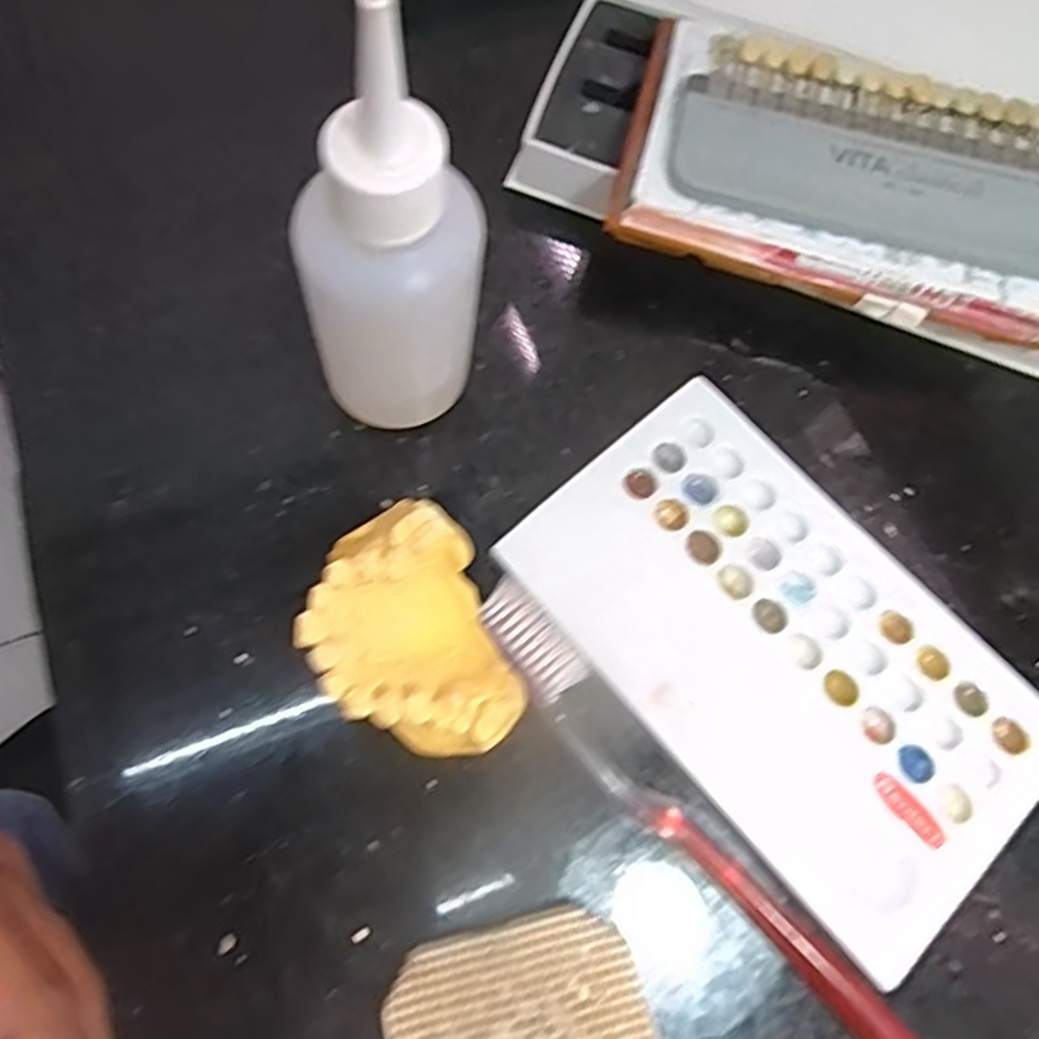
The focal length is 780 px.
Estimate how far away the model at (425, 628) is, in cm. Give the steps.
Endpoints: (350, 531), (484, 754)
Physical span ~ 7.3 cm
Apparent span = sqrt((484 - 350)**2 + (754 - 531)**2) = 260 px
Depth = focal length * physical span / apparent span = 780 * 7.3 / 260 = 21.9 cm
